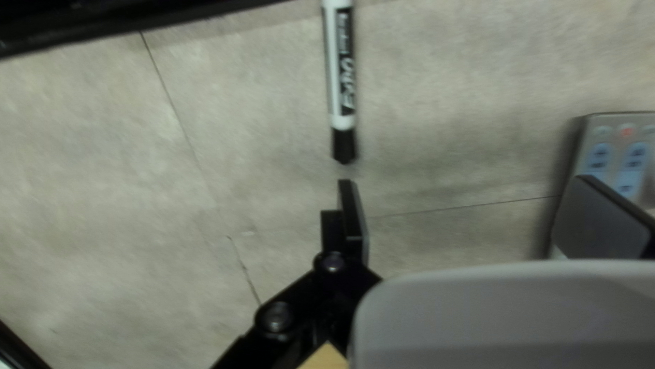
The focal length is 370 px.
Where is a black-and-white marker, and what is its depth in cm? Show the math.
Position in the image: (342, 155)
Endpoints: (327, 82), (354, 81)
Apparent size = √((354 - 327)² + (82 - 81)²) = 27 px
Actual size ≈ 1.8 cm
Distance = focal length × actual size / apparent size = 370 × 1.8 / 27 = 24.7 cm
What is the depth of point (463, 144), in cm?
26.9
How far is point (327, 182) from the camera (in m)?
0.29
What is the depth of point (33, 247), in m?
0.36
